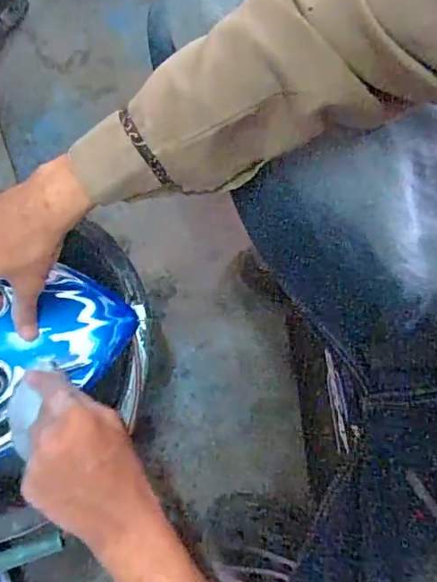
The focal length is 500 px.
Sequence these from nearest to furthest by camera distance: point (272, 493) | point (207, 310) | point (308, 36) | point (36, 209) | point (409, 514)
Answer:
point (308, 36), point (36, 209), point (409, 514), point (272, 493), point (207, 310)

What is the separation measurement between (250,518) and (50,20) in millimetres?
834

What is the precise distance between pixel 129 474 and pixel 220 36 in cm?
32.3

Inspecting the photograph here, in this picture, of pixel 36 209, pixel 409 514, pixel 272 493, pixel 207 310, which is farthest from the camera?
pixel 207 310

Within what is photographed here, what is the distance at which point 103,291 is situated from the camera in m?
0.477

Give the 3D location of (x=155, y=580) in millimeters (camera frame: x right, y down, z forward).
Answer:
(-46, 187, 355)

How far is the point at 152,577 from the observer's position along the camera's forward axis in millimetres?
356

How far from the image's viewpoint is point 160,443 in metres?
0.715

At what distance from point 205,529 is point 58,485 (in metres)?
0.351

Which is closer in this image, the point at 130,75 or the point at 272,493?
the point at 272,493

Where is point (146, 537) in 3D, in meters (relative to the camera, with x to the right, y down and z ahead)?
(-0.054, 0.167, 0.369)

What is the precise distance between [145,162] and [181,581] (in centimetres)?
28.1

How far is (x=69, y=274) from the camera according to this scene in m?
0.474

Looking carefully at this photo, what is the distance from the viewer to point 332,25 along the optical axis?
308mm

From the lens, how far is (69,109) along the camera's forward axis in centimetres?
81.7

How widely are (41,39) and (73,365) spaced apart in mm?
641

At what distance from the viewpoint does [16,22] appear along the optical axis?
31.64 inches

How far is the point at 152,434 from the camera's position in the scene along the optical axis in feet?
2.353

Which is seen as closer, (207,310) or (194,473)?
(194,473)

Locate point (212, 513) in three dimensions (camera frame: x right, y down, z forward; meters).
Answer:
(-0.015, 0.279, 0.690)

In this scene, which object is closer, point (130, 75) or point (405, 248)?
point (405, 248)

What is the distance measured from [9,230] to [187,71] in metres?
0.175

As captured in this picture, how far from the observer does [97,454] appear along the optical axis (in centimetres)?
38.8
